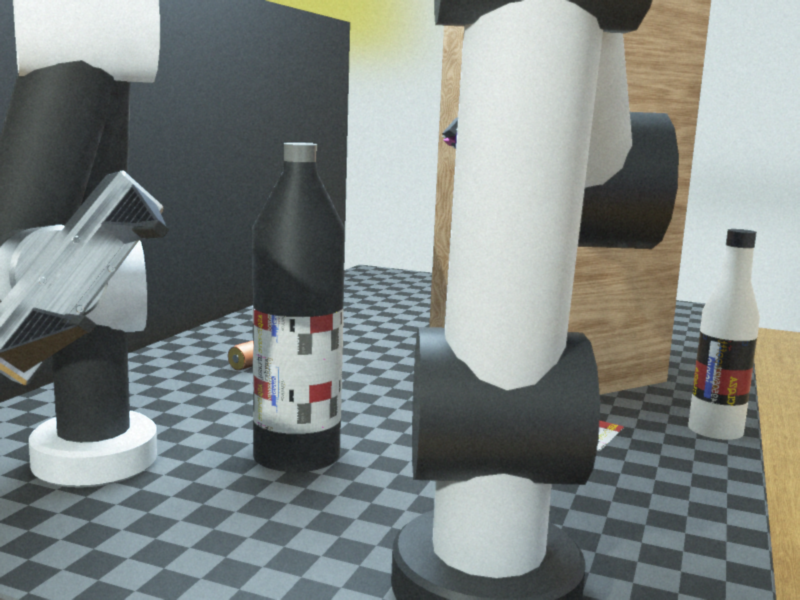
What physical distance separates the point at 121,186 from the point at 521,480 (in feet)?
1.100

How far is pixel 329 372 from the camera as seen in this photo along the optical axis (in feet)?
2.608

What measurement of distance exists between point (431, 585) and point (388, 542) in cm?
12.3

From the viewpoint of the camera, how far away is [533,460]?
21.35 inches

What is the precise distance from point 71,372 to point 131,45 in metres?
0.310

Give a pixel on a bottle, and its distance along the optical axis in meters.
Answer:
(298,320), 0.767 meters

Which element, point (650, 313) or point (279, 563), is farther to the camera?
point (650, 313)

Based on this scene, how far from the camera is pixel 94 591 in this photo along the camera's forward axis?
0.597 m

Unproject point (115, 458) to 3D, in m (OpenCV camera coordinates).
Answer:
(-0.260, 0.145, 0.756)

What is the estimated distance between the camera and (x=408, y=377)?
1096mm

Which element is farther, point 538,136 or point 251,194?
point 251,194

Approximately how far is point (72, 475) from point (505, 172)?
0.498 m

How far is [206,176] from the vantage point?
1.346 meters

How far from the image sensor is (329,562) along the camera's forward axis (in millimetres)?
646

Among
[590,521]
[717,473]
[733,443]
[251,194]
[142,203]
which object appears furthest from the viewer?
[251,194]

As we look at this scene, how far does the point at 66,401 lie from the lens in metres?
0.758

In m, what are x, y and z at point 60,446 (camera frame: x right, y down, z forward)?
(-0.310, 0.134, 0.755)

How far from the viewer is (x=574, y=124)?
48.7 cm
